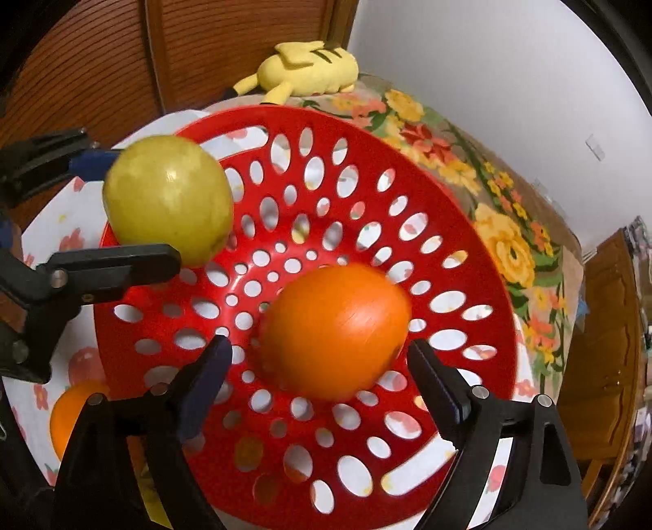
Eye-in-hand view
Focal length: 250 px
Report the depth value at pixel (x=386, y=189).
18.5 cm.
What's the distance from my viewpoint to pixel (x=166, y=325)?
13.0 cm.
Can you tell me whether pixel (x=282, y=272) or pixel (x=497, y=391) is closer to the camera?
Pixel (x=497, y=391).
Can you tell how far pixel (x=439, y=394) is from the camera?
7.5 cm.
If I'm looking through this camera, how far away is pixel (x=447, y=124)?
87.4 cm.
